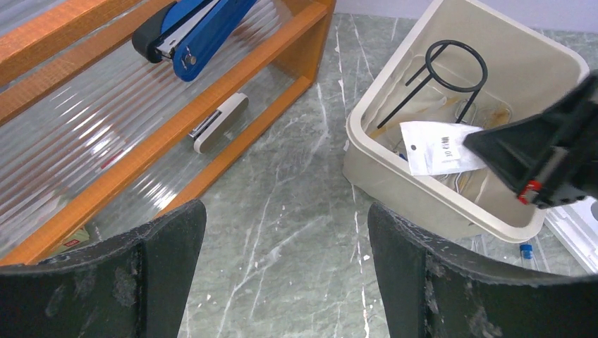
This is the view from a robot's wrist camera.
Q1. Is the gap between the fingertips and the white packet smaller than 20 inches? Answer in JSON.
A1. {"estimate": true}

